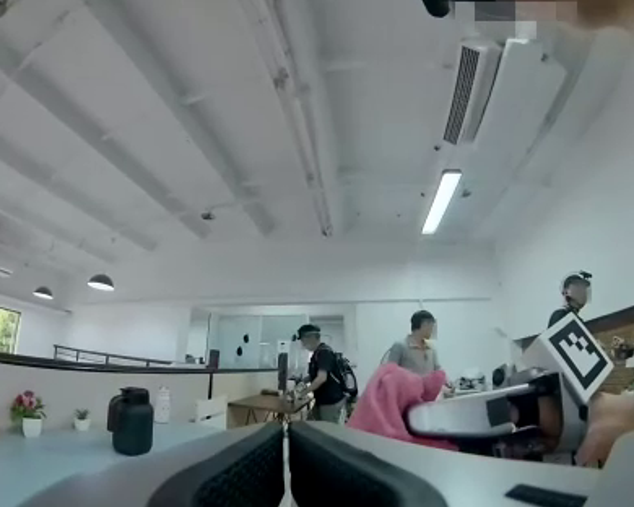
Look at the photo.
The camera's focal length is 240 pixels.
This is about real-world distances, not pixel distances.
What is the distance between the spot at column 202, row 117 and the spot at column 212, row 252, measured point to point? 2.98 m.
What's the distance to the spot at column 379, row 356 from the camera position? 3.63 m.
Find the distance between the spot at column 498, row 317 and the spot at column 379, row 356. 2.12 m.
